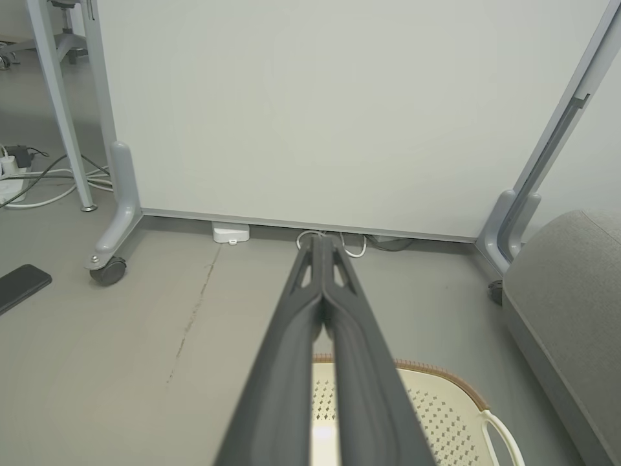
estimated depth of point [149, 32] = 57.1 cm
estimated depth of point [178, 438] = 47.7 cm
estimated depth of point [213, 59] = 60.0 cm
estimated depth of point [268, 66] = 60.9 cm
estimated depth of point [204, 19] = 56.0 cm
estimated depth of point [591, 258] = 46.9 cm
